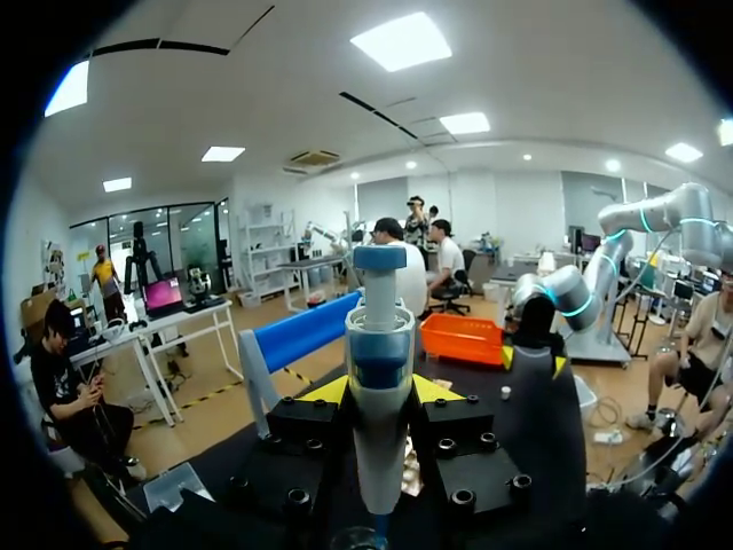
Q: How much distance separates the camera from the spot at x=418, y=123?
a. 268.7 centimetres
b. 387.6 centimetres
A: a
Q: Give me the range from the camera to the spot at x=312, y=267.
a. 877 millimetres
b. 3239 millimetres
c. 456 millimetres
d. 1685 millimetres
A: b
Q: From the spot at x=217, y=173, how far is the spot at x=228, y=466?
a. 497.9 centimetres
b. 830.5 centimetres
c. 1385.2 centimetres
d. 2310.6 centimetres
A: a
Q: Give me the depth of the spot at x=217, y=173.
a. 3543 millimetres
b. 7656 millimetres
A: a
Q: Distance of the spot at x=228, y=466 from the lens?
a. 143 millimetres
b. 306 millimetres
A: b
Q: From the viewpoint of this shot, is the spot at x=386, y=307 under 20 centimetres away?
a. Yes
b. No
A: a
